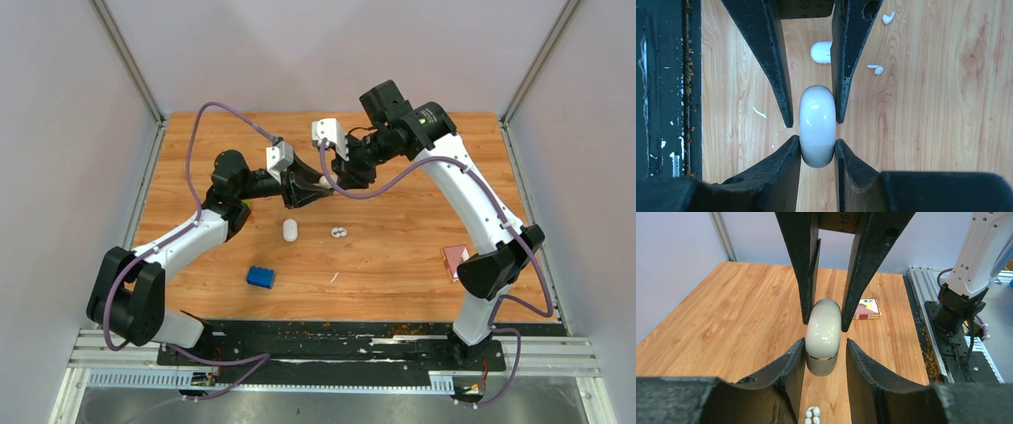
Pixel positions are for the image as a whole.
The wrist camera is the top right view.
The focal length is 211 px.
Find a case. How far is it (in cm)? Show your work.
Pixel: (816, 123)
Edges: (817, 85), (817, 168)
Size in the image = 168 - 85 = 83 px
Real size: about 5.1 cm
Distance = focal length * real size / size in the image = 211 * 5.1 / 83 = 13.0 cm
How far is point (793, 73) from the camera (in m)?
0.415
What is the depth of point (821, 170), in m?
0.434
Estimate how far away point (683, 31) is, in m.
0.395
